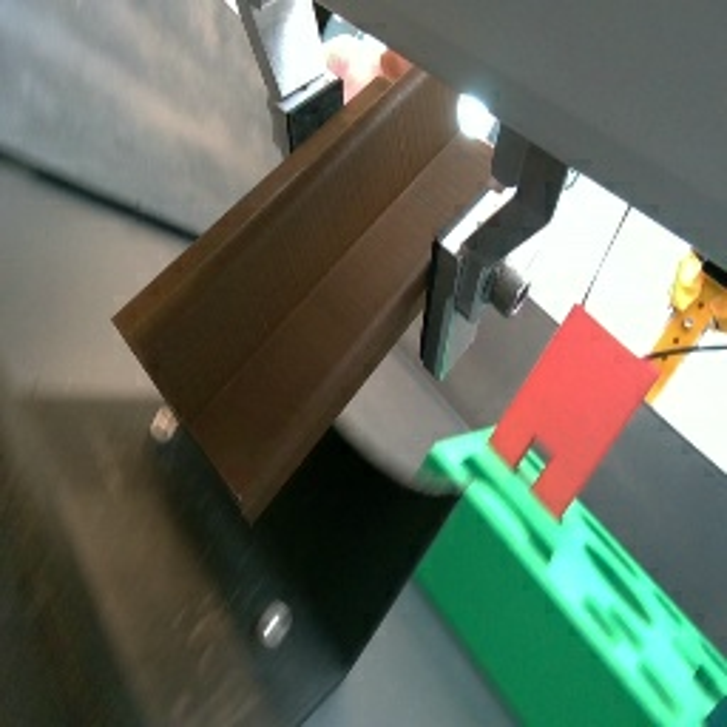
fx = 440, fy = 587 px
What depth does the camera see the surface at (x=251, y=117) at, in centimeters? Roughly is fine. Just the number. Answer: 46
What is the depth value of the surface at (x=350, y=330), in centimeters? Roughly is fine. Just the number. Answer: 12
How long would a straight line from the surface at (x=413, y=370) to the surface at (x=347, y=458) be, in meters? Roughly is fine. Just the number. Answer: 0.43
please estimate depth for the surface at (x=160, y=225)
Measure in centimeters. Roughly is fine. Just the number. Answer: 36
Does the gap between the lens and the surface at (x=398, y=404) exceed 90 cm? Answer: No.
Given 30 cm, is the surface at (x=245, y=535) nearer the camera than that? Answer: Yes.
